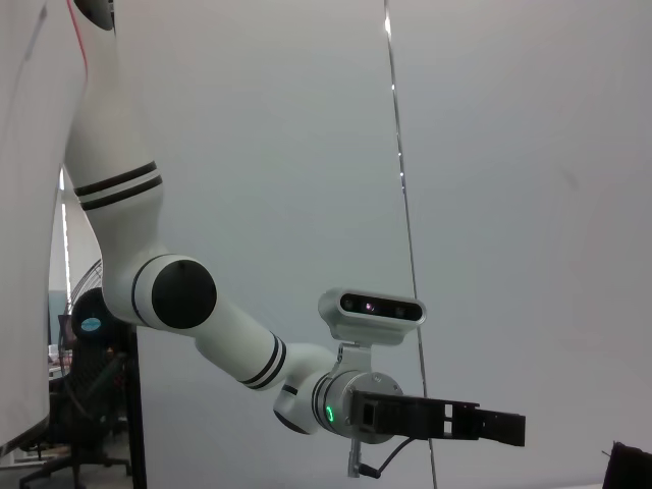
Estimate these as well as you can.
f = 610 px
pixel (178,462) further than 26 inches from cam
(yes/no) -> Yes
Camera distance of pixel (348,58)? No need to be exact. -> 34 inches
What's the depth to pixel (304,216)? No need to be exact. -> 34 inches
